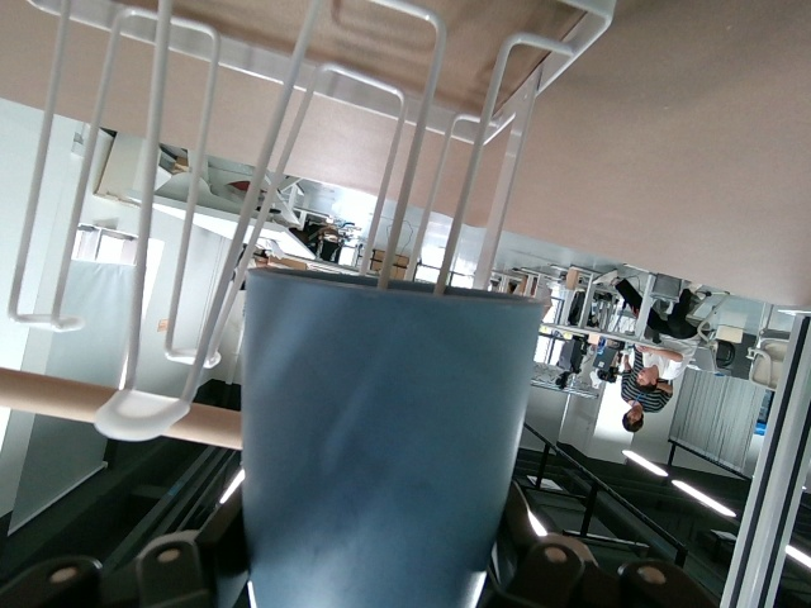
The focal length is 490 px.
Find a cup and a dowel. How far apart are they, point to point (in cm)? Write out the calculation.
Cup: pixel (382, 432), depth ≈ 9.8 cm
Dowel: pixel (51, 394), depth ≈ 17.4 cm
Offset in the image plane ≈ 12.3 cm
Depth offset = 17.4 - 9.8 = 7.6 cm
Straight-line distance = √(offset in the image plane² + depth offset²) = √(12.3² + 7.6²) = 14.5 cm
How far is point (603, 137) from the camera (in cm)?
25.2
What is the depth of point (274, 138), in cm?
17.6
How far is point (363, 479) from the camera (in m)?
0.100
